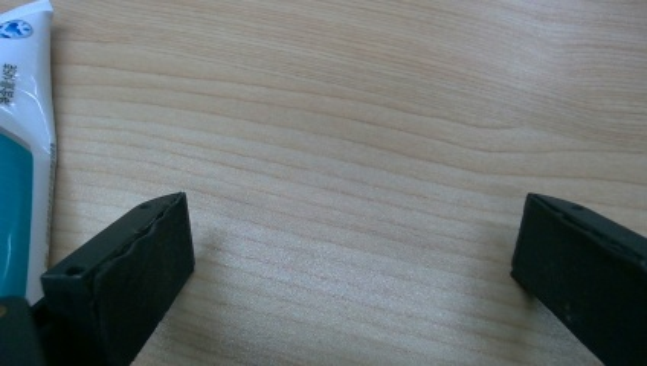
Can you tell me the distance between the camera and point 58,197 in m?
0.10

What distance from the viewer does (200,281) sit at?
0.306 ft

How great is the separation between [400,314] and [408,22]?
11.9 cm

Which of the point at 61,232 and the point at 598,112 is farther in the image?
the point at 598,112

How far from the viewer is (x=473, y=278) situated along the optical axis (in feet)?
0.31

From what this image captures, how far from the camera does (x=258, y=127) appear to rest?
0.385ft

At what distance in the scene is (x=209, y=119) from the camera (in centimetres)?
11.9

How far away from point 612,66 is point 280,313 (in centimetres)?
15.6

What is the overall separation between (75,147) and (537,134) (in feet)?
0.53

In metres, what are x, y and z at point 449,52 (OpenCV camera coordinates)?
(0.051, -0.053, 0.134)

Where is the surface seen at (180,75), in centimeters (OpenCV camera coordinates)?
(-5.5, -4.2, 12.9)

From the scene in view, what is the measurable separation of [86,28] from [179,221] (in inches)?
4.76

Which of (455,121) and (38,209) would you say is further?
(455,121)

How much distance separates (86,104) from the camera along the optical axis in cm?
12.2

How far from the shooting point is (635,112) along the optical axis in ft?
0.40

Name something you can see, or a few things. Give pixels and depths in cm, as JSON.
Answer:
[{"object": "tube", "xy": [20, 153], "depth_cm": 9.9}]

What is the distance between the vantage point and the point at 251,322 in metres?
0.09
